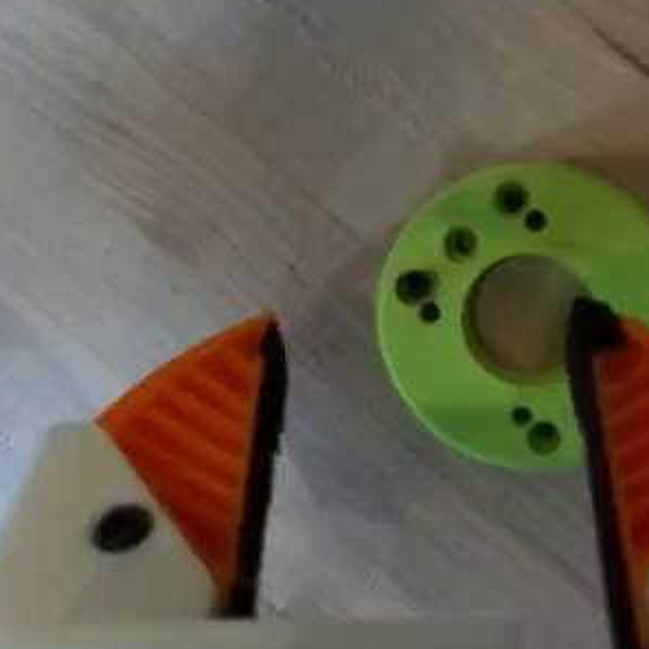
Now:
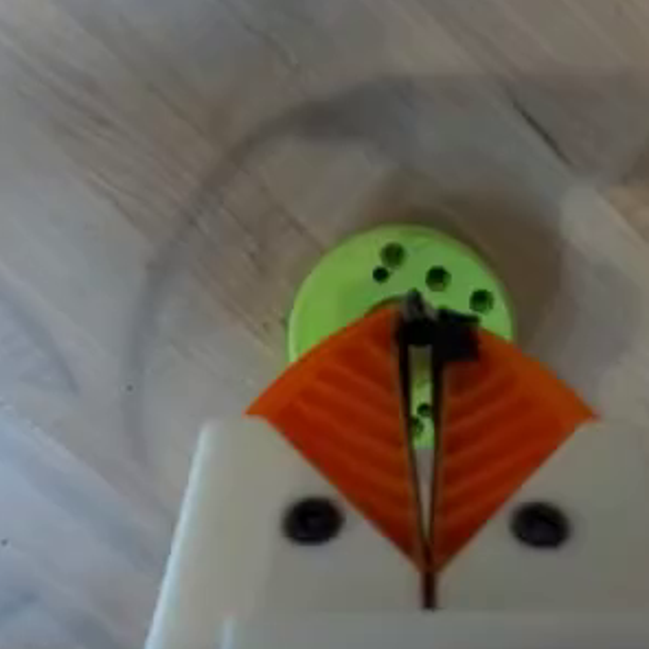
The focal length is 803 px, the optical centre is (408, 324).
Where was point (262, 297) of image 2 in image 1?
[304, 316]
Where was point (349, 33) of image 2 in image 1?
out of view
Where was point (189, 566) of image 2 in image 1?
on the gripper
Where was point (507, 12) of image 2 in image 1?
out of view
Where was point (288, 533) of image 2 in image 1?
on the gripper
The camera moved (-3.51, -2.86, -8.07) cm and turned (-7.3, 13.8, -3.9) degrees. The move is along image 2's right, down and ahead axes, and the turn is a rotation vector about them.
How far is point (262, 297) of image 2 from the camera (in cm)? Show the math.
Match in image 1: (304, 316)
Lens distortion: small
Without the rotation = (304, 316) rotated by (7.3, -13.8, 3.9) degrees = (99, 194)
Disparity in x = 99 - 262 = -163 px
Pixels from centre = 99 - 408 = -309 px
Depth = (focal length * move right - pixels from centre * move ahead) / disparity = (803 * (-3.51) - (-309) * (-8.07)) / (-163) = (-2818.53 - 2493.63) / (-163) = -5312.16 / (-163) = 32.6 cm
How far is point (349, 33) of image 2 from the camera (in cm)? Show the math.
Match in image 1: out of view, so can't triangulate
Depth by eye ≈ 30.9 cm
